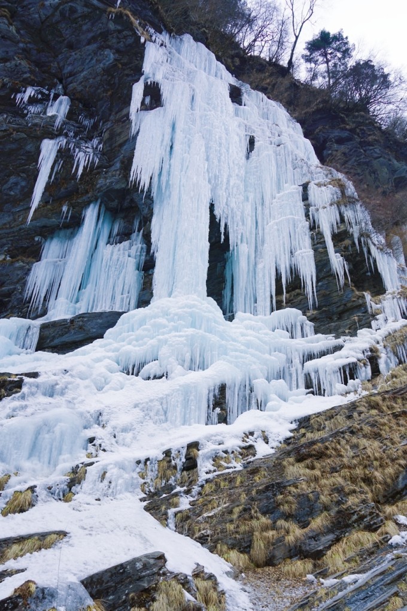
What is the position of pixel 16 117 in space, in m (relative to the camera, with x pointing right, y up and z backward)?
(-6.58, 6.62, -15.71)

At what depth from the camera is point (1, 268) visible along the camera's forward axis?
15969 mm

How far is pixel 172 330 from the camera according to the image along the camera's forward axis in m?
11.2

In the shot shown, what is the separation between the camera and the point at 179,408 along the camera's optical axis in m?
9.14

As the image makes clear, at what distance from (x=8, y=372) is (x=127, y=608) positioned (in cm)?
774

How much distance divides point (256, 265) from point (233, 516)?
29.8ft

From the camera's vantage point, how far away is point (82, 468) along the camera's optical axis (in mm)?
7320

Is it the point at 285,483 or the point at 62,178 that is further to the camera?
the point at 62,178

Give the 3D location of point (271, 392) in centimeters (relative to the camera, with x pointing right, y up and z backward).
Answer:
(149, -190, -982)

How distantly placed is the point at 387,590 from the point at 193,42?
66.3ft

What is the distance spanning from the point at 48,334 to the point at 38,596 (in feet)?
35.1

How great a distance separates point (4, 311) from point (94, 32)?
10583 mm

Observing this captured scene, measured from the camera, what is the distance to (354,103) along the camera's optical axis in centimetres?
2372

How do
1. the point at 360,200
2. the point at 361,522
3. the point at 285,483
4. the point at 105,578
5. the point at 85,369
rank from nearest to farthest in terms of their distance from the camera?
the point at 105,578, the point at 361,522, the point at 285,483, the point at 85,369, the point at 360,200

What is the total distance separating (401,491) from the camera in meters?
5.94

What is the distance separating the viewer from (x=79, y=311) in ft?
48.9

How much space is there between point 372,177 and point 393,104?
228 inches

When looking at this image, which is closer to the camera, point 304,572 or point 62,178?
point 304,572

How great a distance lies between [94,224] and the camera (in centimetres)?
1603

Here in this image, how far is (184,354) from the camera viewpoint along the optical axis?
10.6m

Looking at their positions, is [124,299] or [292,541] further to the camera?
[124,299]

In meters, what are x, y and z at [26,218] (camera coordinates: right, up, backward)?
(-6.36, 3.11, -16.05)

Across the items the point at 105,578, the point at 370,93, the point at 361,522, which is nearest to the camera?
the point at 105,578
